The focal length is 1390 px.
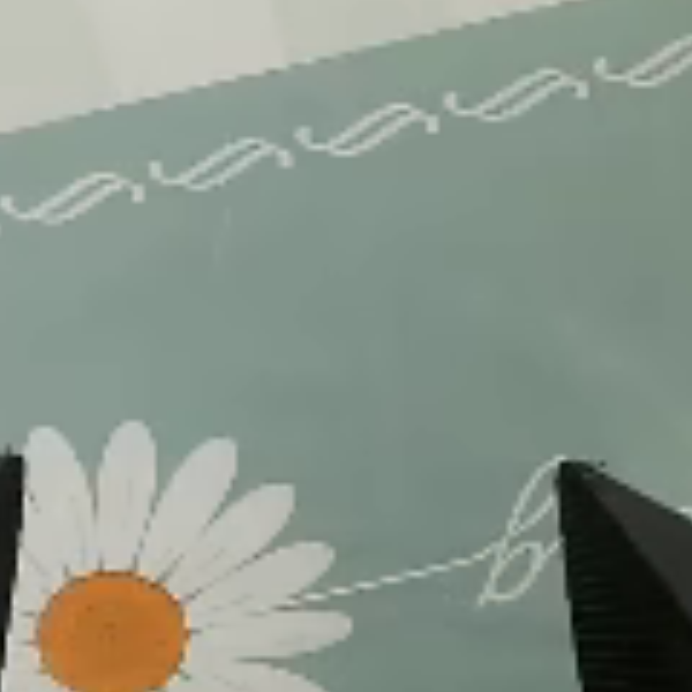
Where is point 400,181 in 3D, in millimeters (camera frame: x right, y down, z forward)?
(13, -38, 322)

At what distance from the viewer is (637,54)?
31.7 cm

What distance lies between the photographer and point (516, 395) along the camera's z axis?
1.123 ft

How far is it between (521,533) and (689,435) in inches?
1.91

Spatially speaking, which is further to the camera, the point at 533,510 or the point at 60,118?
the point at 533,510

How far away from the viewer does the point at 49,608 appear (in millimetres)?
350

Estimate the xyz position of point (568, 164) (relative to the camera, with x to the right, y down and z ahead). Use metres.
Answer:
(0.052, -0.043, 0.324)

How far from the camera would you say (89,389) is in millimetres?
332

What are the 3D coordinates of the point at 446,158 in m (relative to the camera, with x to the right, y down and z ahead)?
(0.023, -0.044, 0.321)

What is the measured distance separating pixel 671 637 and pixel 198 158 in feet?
0.774

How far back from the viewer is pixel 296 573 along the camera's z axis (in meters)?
0.353

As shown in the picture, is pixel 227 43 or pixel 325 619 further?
pixel 325 619

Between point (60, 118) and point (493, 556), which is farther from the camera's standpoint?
point (493, 556)

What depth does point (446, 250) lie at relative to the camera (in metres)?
0.329

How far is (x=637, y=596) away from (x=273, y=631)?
0.862 ft

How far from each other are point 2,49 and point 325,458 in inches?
4.89

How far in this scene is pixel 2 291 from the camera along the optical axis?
12.69 inches

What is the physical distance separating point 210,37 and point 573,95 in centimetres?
8.4

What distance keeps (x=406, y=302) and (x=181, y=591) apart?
9.4 centimetres

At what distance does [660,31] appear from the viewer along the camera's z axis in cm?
31.6

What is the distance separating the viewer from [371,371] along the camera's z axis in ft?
1.105
